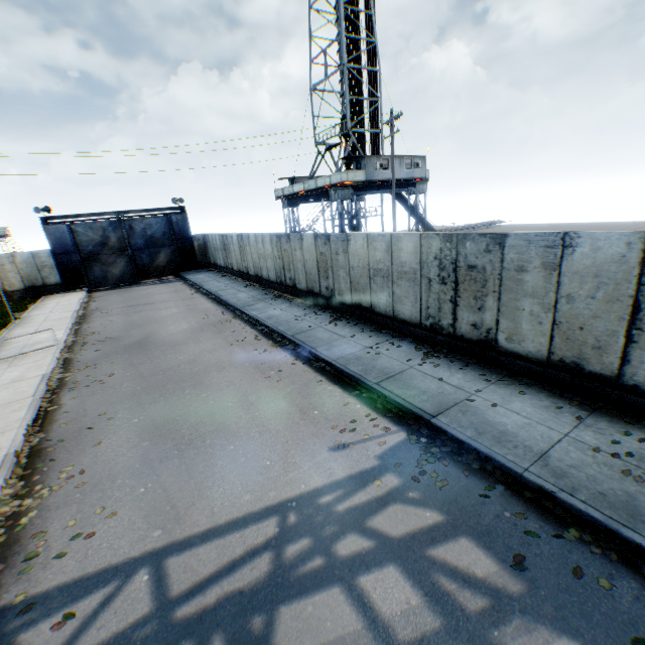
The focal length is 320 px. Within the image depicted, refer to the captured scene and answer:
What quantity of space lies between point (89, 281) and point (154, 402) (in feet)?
85.0

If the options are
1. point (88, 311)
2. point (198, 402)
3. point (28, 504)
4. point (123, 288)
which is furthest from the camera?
point (123, 288)

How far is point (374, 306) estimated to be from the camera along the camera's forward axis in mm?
12094

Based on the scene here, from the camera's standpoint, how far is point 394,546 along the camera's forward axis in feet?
14.8

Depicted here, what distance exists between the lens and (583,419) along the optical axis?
247 inches

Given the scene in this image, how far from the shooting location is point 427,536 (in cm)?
459

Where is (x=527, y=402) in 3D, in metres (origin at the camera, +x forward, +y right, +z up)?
(6.94, 4.41, -1.72)

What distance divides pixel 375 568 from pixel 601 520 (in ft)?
10.3

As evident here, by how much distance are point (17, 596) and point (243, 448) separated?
3.59 m

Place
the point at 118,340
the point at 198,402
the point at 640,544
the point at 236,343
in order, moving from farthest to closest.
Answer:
the point at 118,340, the point at 236,343, the point at 198,402, the point at 640,544

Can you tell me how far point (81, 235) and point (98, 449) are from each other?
90.2 feet

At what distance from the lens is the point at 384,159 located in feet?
86.3

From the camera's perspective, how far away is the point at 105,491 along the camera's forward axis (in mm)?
5996

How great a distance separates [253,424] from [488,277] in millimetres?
6719

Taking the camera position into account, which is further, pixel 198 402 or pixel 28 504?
pixel 198 402

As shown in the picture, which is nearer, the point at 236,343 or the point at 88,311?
the point at 236,343

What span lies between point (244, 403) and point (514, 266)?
24.1 feet

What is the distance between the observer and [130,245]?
96.7ft

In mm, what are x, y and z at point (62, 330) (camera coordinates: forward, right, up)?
(16125, -12976, -378)

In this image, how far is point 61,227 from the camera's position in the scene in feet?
87.1

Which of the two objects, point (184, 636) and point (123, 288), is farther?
point (123, 288)

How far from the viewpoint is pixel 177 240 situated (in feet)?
103

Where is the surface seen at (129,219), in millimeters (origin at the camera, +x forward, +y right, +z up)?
(28969, -17336, 9279)
